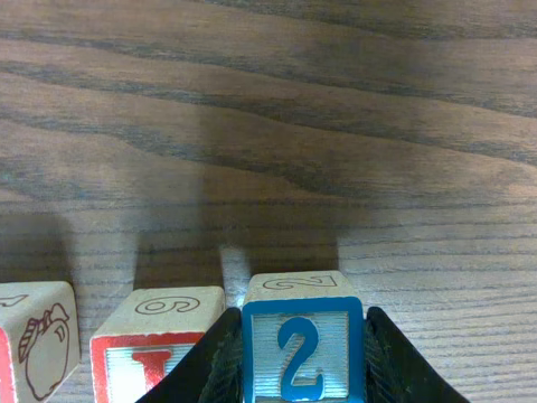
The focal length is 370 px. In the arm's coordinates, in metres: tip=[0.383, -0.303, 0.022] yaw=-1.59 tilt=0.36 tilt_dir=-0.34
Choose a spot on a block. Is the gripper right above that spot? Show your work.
Block: at (7, 324)
Where the gripper would land: (293, 330)
Error right in the picture ≈ -0.070 m
Error up in the picture ≈ 0.005 m
Picture right, in the arm's axes = (cos(yaw), sin(yaw)) = (cos(-1.59), sin(-1.59)) = (-0.019, -1.000)
Picture up, in the arm's axes = (-sin(yaw), cos(yaw)) = (1.000, -0.019)
Move = error right · picture right + error up · picture up = -0.070 · (-0.019, -1.000) + 0.005 · (1.000, -0.019) = (0.006, 0.070) m
Goal = tip + move = (0.383, -0.303) + (0.006, 0.070) = (0.389, -0.233) m
Length of the move = √(0.006² + 0.070²) = 0.070 m
Lined up (within 0.02 m)? 0.070 ≥ 0.02, so no
